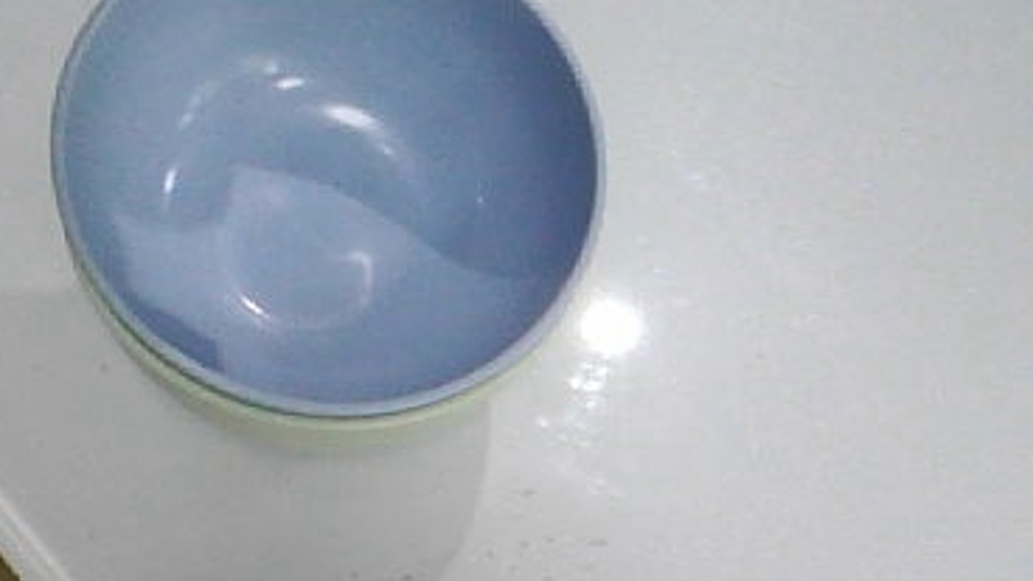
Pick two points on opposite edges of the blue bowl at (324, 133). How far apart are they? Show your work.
Actual size ≈ 13.3 cm
Edges: (76, 41), (566, 286)
Size in the image = √((566 − 76)² + (286 − 41)²) = 548 px
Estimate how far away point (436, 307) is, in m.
0.372
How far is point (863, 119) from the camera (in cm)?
44.5
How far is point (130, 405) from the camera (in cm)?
38.2
